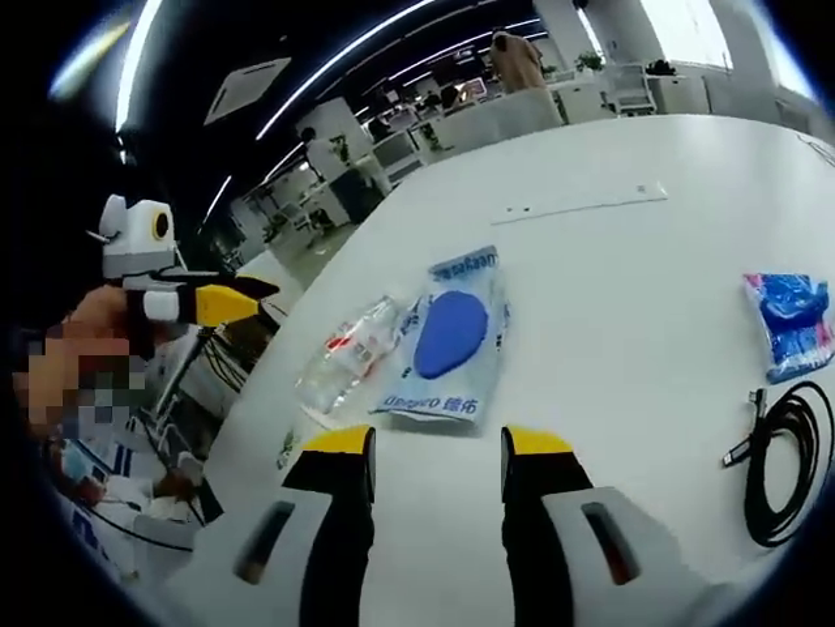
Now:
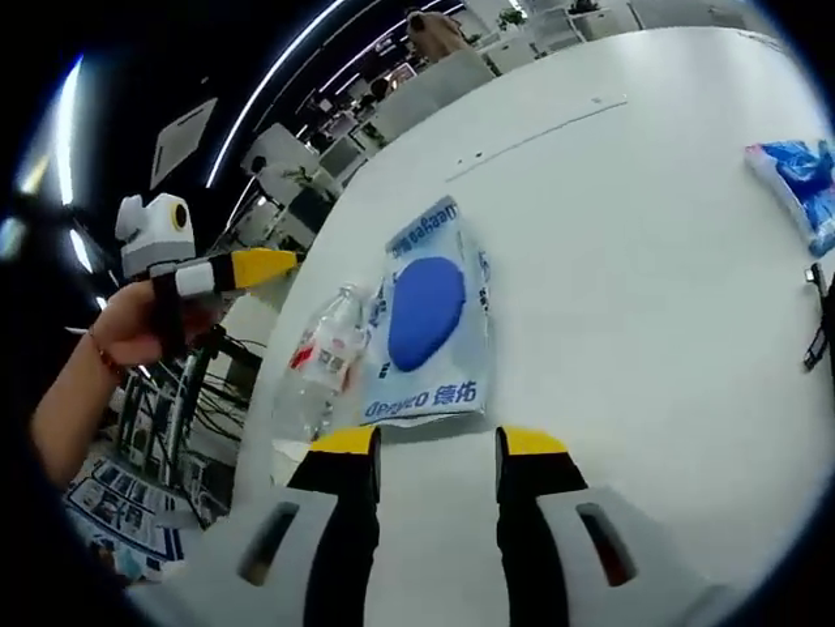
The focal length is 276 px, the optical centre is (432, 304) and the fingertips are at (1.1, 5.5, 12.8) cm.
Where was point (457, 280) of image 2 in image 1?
[482, 319]
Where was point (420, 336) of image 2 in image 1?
[442, 355]
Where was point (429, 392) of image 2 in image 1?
[441, 399]
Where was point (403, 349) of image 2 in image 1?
[426, 360]
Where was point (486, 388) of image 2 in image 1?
[484, 408]
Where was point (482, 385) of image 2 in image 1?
[481, 405]
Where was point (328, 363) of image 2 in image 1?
[360, 354]
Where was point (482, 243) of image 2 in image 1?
[509, 294]
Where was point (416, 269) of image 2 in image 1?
[451, 299]
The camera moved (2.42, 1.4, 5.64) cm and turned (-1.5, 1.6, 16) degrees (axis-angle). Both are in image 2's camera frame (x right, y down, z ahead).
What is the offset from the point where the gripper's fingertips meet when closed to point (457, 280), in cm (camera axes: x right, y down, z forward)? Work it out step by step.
Same point in image 1: (482, 319)
Lens distortion: small
With the camera's turn undone = (482, 319) rotated by (1.5, -1.6, -16) degrees = (475, 299)
Parallax in y = 299 − 280 = 19 px
Pixels from centre = 299 − 304 = -5 px
Depth = (focal length × move down − pixels from centre × move ahead) / parallax = (276 × 1.4 − (-5) × 5.64) / 19 = (386.4 − (-28.2)) / 19 = 414.6 / 19 = 21.8 cm
Right of the camera = (x − centre x) × depth / focal length = (457 − 432) × 21.8 / 276 = 2.0 cm
Down from the camera = (y − centre y) × depth / focal length = (280 − 304) × 21.8 / 276 = -1.9 cm
Offset = (right, down, depth) − fingertips = (2.0, -1.9, 21.8) − (1.1, 5.5, 12.8) = (0.9, -7.4, 9.0) cm
Between the fingers? no
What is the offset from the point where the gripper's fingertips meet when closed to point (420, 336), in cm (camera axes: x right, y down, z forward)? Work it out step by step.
Same point in image 1: (442, 355)
Lens distortion: small
With the camera's turn undone = (442, 355) rotated by (1.5, -1.6, -16) degrees = (447, 344)
Parallax in x = 447 − 420 = 27 px
Pixels from centre = 447 − 432 = 15 px
Depth = (focal length × move right − pixels from centre × move ahead) / parallax = (276 × 2.42 − 15 × 5.64) / 27 = (667.92 − 84.6) / 27 = 583.32 / 27 = 21.6 cm
Right of the camera = (x − centre x) × depth / focal length = (420 − 432) × 21.6 / 276 = -0.9 cm
Down from the camera = (y − centre y) × depth / focal length = (336 − 304) × 21.6 / 276 = 2.5 cm
Offset = (right, down, depth) − fingertips = (-0.9, 2.5, 21.6) − (1.1, 5.5, 12.8) = (-2.0, -3.0, 8.8) cm
Between the fingers? no
